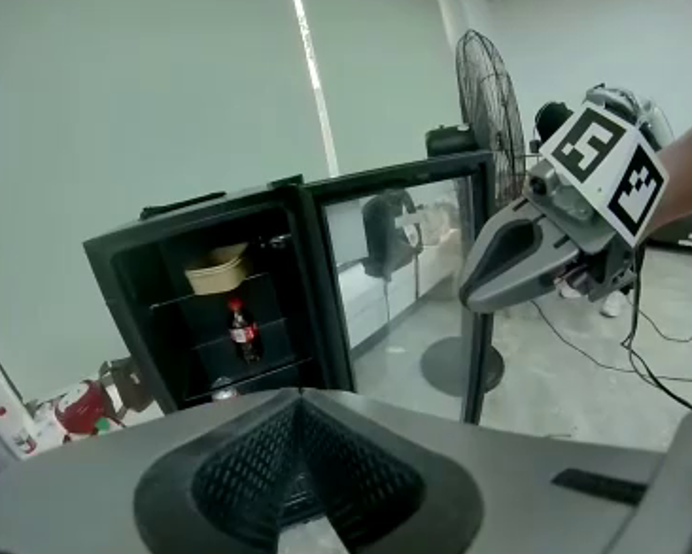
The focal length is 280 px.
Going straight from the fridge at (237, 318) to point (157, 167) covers 81.0 centimetres.
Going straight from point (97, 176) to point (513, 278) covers 126.4 centimetres.
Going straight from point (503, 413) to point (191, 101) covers 189.7 centimetres.
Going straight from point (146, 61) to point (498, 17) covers 375.9 centimetres.
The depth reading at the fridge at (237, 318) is 60.8 centimetres.
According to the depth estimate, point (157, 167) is 93.8 centimetres from the camera.
